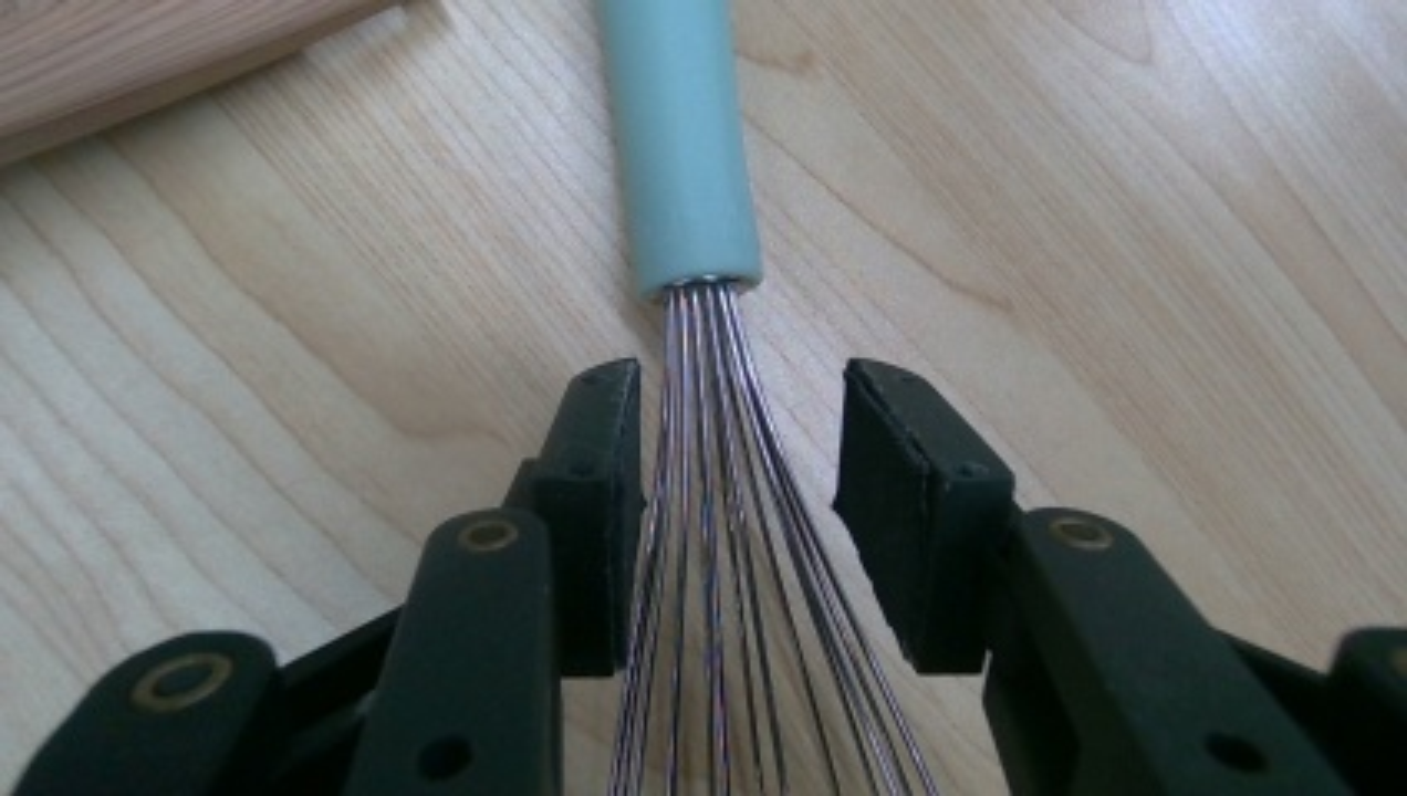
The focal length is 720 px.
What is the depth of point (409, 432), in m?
0.135
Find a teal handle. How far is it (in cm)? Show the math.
Position in the image: (675, 134)
Opposite edges: (618, 150), (740, 134)
Apparent size = √((740 - 618)² + (150 - 134)²) = 123 px
True size ≈ 2.1 cm
Depth = focal length × true size / apparent size = 720 × 2.1 / 123 = 12.3 cm
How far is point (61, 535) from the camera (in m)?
0.128
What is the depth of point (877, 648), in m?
0.139
